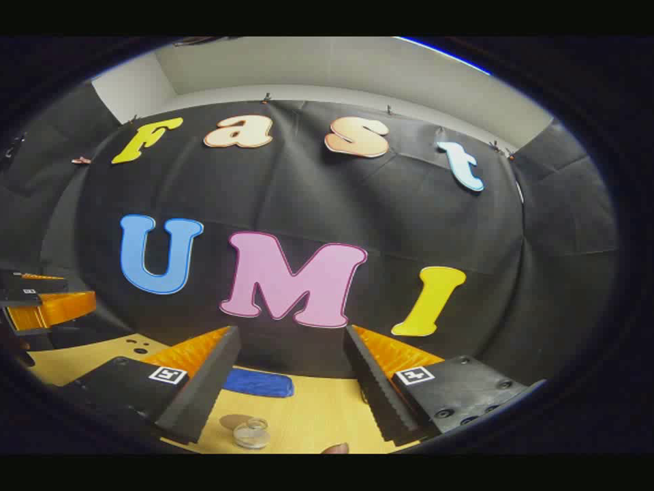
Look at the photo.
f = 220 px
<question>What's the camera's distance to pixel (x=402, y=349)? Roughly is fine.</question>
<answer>about 109 mm</answer>
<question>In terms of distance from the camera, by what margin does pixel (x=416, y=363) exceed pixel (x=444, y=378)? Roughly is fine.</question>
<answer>about 22 mm</answer>
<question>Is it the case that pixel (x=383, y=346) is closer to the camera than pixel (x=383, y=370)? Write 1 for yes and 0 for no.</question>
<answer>0</answer>
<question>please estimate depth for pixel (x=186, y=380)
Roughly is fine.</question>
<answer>about 61 mm</answer>
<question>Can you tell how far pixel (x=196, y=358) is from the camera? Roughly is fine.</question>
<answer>about 85 mm</answer>
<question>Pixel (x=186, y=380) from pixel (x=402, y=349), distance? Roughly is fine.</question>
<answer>about 111 mm</answer>
